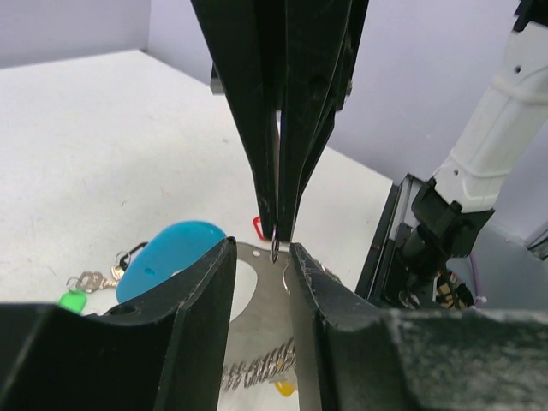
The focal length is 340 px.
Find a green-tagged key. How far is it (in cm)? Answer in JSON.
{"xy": [73, 300], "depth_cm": 31.9}
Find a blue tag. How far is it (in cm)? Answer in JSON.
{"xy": [180, 246], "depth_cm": 19.0}
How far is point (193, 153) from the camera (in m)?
0.570
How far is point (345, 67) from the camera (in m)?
0.162
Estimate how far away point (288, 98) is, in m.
0.134
